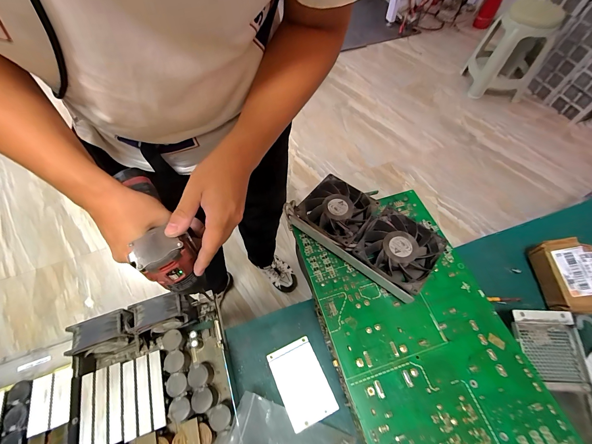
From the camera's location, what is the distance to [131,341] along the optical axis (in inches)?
16.11

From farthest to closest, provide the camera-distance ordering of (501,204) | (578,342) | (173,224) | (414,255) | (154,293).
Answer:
1. (501,204)
2. (154,293)
3. (578,342)
4. (414,255)
5. (173,224)

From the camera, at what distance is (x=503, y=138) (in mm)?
1626

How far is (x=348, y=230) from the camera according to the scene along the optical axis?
14.20 inches

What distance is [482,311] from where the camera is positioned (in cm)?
33.8

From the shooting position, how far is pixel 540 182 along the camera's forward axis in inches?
58.54

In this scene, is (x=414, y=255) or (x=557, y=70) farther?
(x=557, y=70)

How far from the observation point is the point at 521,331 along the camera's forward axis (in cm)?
39.4

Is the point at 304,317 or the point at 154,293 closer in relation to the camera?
the point at 304,317

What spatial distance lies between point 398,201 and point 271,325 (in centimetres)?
29.7

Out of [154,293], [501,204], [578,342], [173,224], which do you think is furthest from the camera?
[501,204]

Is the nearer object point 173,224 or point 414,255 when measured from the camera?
point 173,224

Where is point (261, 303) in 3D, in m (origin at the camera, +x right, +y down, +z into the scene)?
(-0.157, 0.366, 1.190)

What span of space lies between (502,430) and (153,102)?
510mm

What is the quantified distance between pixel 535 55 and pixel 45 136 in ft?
7.77

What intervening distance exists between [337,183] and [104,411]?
0.46 metres

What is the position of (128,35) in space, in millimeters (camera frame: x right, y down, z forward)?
(-140, -156, 221)

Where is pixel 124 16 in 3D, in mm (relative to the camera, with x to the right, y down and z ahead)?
(-136, -163, 209)

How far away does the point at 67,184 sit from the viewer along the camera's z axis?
0.28 meters

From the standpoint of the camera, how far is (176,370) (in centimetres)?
38.6

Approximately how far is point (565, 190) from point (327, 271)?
181.8cm

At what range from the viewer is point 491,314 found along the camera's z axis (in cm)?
33.5

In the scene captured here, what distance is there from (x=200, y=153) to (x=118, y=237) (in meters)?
0.19
